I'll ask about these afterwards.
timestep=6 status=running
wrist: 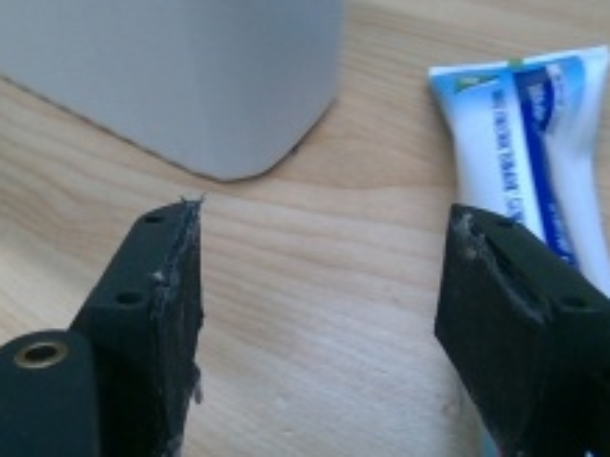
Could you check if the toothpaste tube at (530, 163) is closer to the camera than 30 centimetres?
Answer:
Yes
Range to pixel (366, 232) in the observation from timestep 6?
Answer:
About 19.0 centimetres
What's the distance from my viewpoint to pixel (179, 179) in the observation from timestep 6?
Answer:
About 20.4 centimetres
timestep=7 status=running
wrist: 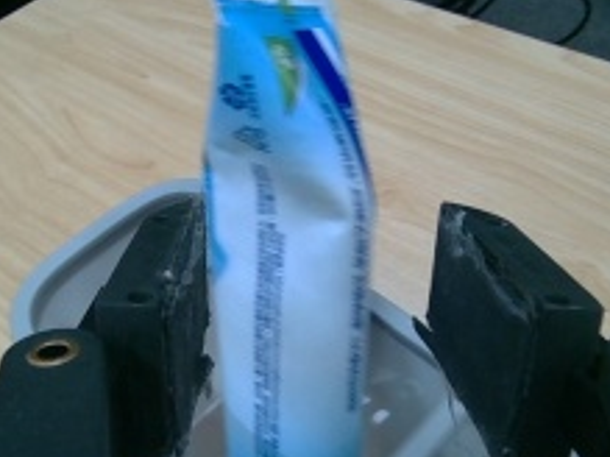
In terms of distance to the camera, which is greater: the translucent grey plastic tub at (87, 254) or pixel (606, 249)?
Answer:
Pixel (606, 249)
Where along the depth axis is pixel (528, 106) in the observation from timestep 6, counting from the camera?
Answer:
About 17.7 centimetres
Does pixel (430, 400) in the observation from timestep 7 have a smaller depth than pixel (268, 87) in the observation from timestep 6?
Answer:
Yes
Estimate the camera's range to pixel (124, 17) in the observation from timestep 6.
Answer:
About 15.9 centimetres
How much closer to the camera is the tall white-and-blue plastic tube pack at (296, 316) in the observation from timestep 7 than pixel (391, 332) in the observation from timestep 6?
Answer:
2.4 centimetres
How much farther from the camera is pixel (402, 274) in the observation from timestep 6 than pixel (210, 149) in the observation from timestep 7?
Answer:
4.1 centimetres
